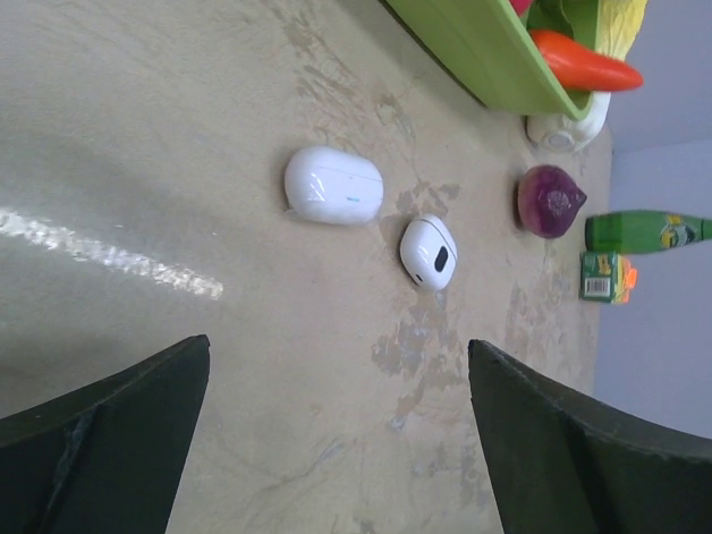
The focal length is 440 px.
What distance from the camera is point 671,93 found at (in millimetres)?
700

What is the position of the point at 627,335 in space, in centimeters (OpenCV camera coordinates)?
(47.3, 11.8, 75.6)

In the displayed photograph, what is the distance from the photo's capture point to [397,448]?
0.309 meters

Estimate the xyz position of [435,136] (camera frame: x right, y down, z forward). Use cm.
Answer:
(6.3, -10.3, 34.8)

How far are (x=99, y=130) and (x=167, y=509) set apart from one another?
0.135 m

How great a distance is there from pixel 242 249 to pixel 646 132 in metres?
0.865

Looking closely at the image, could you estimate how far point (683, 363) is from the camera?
696 millimetres

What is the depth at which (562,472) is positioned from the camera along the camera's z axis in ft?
0.252

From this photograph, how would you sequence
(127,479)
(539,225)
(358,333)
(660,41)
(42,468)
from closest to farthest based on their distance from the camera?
(42,468)
(127,479)
(358,333)
(539,225)
(660,41)

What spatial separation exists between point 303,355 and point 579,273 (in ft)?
1.819

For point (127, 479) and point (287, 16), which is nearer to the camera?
point (127, 479)

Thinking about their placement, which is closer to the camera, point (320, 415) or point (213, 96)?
point (213, 96)

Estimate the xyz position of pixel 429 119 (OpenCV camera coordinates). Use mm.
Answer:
(56, -113, 341)

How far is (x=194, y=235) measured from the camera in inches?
7.71

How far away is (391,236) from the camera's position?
304mm

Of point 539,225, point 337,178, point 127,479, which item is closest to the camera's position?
point 127,479

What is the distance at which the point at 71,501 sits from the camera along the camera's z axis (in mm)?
76

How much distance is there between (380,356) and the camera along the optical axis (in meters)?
0.295

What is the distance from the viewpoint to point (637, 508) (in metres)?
0.057

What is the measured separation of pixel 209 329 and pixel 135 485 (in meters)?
0.107

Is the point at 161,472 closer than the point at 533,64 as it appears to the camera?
Yes

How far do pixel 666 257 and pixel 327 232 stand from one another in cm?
75.4
